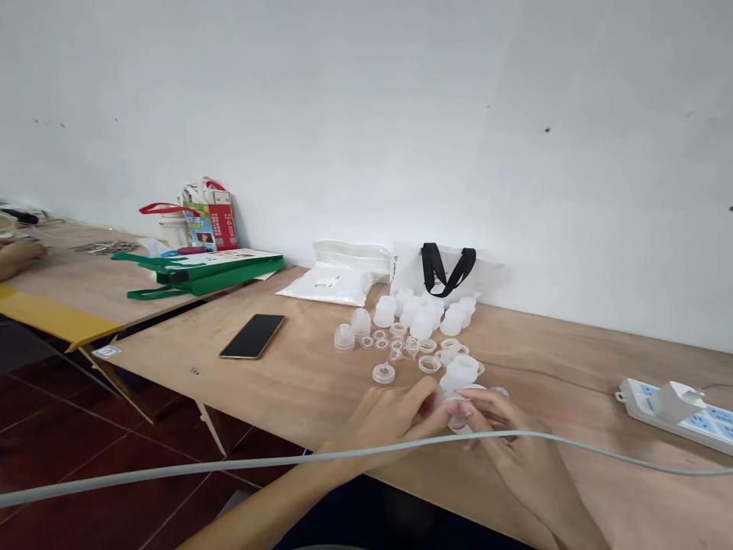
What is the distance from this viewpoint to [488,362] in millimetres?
510

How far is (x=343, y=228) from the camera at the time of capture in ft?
2.668

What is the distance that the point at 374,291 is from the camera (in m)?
0.800

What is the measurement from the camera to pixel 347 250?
845 millimetres

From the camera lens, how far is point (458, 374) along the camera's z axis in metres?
0.382

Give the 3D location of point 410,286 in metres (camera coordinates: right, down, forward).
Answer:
(0.118, 0.040, 0.633)

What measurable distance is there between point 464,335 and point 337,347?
325 mm

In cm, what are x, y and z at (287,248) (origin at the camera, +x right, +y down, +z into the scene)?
(-30.0, -13.6, 96.1)

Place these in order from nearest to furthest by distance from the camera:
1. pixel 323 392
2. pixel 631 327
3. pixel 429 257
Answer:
1. pixel 323 392
2. pixel 429 257
3. pixel 631 327

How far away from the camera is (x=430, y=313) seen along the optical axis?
0.558m

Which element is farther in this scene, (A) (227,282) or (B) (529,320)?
(A) (227,282)

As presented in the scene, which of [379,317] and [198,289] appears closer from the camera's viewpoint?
[379,317]

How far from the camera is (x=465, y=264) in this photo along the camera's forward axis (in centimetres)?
57.0

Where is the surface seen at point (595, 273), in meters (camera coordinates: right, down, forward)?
(0.602, -0.004, 0.605)

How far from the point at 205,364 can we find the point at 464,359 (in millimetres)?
484

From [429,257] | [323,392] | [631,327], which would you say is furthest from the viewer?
[631,327]

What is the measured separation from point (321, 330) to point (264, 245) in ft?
1.954

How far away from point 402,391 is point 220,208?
959mm

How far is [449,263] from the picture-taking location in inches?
23.45

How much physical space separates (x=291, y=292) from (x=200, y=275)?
9.67 inches

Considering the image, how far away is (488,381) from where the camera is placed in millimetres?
450

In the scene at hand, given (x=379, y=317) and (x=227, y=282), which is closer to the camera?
(x=379, y=317)

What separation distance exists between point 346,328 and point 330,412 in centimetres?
18.7
